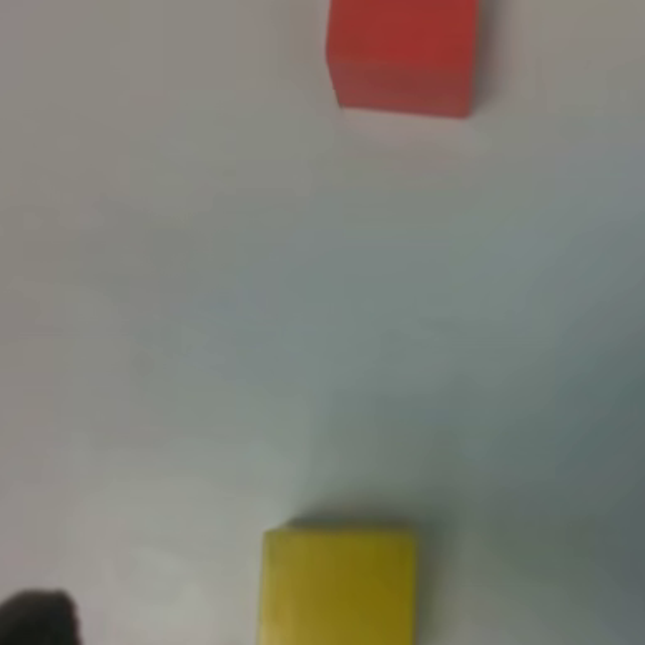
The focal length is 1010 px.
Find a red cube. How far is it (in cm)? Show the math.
Position in the image: (406, 47)
Edge pixels: (326, 50), (477, 50)
Size in the image = 477 - 326 = 151 px
Actual size ≈ 4.1 cm
Distance = focal length * actual size / size in the image = 1010 * 4.1 / 151 = 27.4 cm
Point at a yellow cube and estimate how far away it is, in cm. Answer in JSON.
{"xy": [336, 610], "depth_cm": 26.6}
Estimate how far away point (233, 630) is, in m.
0.30
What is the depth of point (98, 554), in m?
0.30
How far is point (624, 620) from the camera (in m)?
0.30
